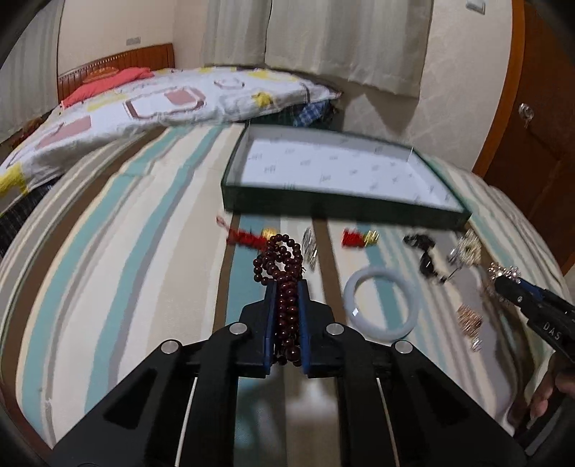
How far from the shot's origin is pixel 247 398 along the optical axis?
0.107 meters

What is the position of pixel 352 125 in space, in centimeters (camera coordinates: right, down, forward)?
(32.5, -53.3, 98.9)

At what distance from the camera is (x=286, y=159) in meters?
0.327

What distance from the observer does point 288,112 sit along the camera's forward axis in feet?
2.634

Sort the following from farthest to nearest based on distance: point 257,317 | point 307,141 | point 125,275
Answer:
1. point 307,141
2. point 125,275
3. point 257,317

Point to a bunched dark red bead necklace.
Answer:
(282, 259)

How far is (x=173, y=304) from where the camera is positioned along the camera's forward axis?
146 millimetres

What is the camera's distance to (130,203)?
8.61 inches

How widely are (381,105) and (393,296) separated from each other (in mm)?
972

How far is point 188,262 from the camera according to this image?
17.6cm

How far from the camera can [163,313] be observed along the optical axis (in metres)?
0.139

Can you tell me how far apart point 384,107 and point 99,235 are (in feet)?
3.533

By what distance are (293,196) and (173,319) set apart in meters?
0.153

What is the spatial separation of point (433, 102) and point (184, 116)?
93.5 cm

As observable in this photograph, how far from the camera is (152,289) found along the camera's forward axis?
0.495 feet

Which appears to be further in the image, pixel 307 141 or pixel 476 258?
pixel 307 141

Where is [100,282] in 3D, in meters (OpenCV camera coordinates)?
(-0.169, 0.046, 0.142)

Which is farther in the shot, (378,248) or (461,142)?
(461,142)

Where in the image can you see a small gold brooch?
(469, 320)

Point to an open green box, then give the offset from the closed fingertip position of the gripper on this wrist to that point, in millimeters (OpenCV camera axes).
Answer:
(323,203), offset (37, -63, 91)
